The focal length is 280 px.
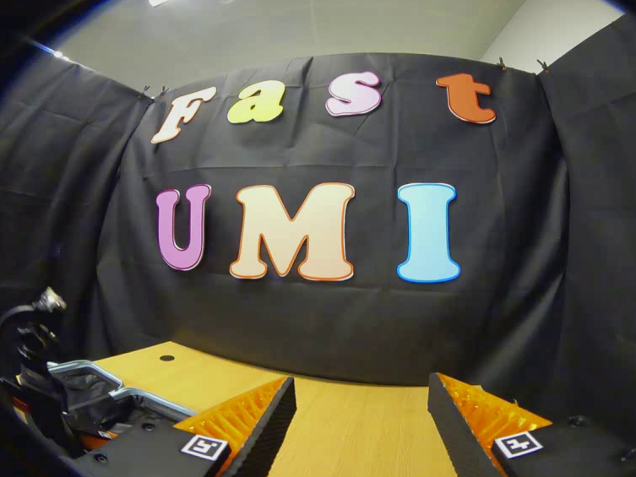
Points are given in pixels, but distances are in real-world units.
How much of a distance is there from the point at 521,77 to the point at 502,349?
4.048ft

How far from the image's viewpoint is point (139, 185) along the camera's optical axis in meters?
0.93

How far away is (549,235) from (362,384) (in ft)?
2.58

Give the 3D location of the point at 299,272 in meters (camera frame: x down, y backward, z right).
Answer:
(0.107, -0.758, -0.054)

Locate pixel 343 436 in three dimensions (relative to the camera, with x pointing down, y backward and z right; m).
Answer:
(0.458, -0.416, 0.030)

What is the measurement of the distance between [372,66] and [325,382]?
126.8 centimetres

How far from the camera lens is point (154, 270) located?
0.86 m

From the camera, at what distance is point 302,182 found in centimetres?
80.1

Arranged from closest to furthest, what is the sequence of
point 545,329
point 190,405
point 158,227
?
point 190,405, point 545,329, point 158,227

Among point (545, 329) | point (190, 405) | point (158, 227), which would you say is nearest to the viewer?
point (190, 405)

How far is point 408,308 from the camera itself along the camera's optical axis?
0.68m

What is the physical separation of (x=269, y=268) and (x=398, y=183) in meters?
0.47

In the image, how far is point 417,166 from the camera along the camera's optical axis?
0.75 m

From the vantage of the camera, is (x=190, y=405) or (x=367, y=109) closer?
(x=190, y=405)

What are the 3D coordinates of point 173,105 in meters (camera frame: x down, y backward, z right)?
(-0.745, -1.038, -0.742)

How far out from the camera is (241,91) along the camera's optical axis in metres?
0.96

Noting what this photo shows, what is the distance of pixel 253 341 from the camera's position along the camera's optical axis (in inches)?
29.79

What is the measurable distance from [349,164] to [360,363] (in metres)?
0.67

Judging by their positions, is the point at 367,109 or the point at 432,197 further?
the point at 367,109

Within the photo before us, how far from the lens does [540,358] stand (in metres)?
0.59

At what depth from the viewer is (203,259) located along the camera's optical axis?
815 mm

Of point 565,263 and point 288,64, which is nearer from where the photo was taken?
point 565,263

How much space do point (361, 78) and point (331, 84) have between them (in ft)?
0.39
